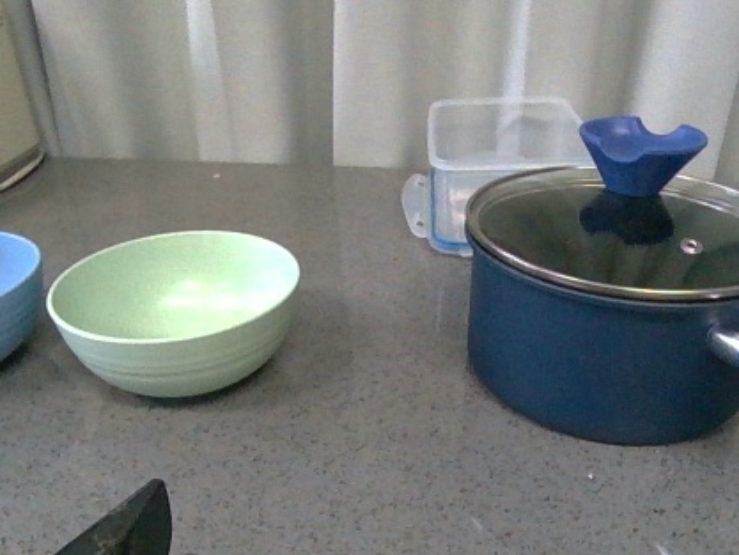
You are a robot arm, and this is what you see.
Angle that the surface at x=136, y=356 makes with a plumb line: 12 deg
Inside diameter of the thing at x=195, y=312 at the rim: 12.9 cm
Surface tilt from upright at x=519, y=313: 5 deg
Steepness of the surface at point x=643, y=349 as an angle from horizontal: 86 deg
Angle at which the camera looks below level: 26 deg
